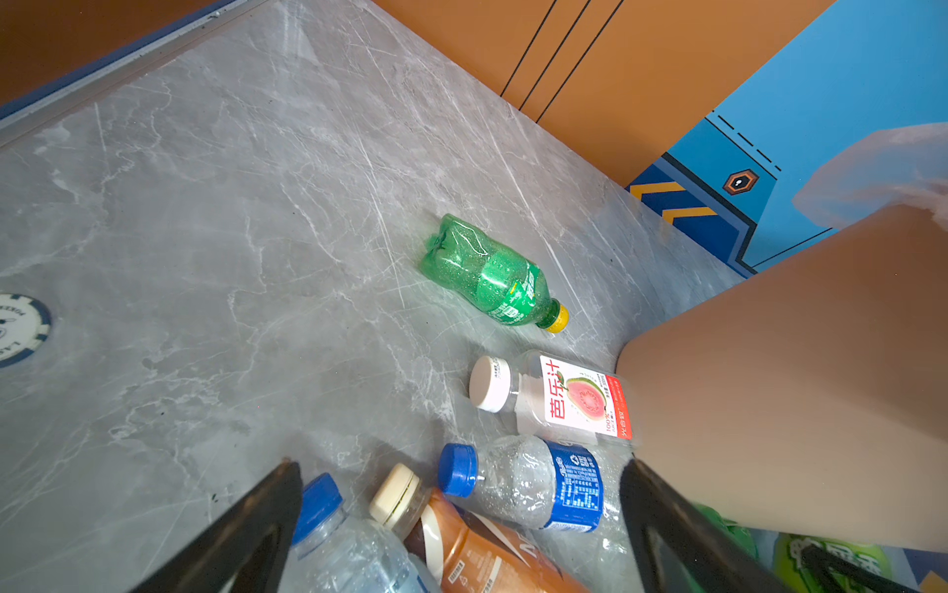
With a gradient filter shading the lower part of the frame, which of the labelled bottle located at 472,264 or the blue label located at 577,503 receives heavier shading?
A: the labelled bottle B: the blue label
B
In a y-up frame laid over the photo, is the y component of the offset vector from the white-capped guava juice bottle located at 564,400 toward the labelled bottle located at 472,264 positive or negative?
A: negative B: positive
B
